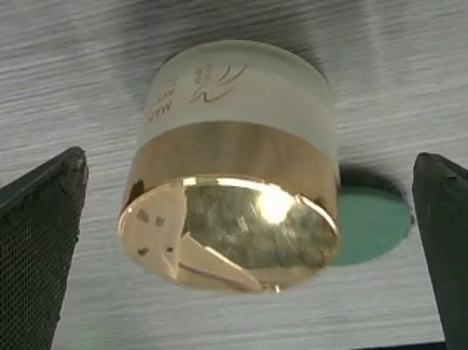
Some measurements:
If a torch held at the camera lights two identical objects, which ends up lit more weakly, the green disc near (374,214) or the tan round compact near (229,207)?
[A] the tan round compact
[B] the green disc
Answer: B
First claim: the tan round compact near (229,207) is nearer the camera than the green disc near (374,214). Second claim: the green disc near (374,214) is nearer the camera than the tan round compact near (229,207). Which is true, the second claim or the first claim?
[A] the second claim
[B] the first claim
Answer: B
Which would a vertical shutter slit moving right-to-left across the frame expose first, the tan round compact near (229,207) or the green disc near (374,214)?
[A] the tan round compact
[B] the green disc
Answer: B
To move the view from the green disc near (374,214) over to the tan round compact near (229,207), should the camera pan left or right?
[A] left
[B] right
Answer: A
